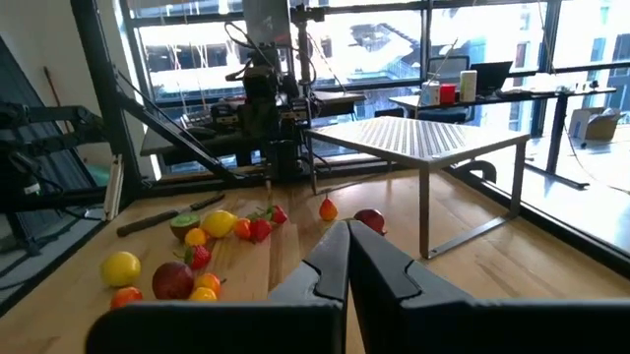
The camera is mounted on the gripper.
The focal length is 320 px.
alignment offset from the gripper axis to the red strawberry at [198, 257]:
Left by 0.179 m, down by 0.200 m
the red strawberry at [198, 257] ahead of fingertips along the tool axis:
0.271 m
